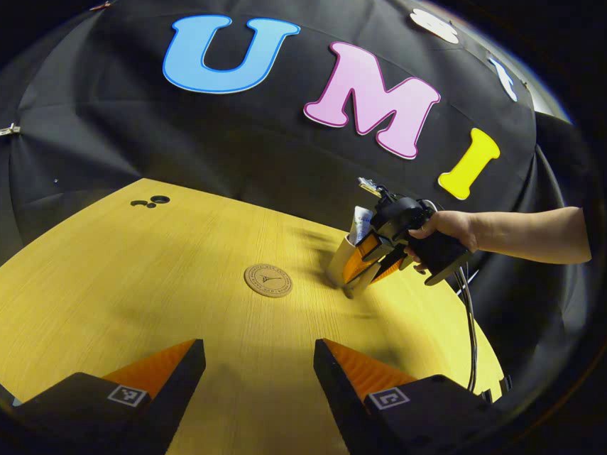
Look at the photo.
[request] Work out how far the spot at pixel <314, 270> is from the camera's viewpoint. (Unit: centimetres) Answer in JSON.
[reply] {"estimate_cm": 45.2}
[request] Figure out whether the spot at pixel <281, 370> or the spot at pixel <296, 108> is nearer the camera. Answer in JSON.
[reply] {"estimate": "spot at pixel <281, 370>"}
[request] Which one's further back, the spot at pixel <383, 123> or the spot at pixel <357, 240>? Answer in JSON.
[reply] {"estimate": "spot at pixel <383, 123>"}
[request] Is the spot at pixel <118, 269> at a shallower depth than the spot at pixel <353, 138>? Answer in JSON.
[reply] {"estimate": true}
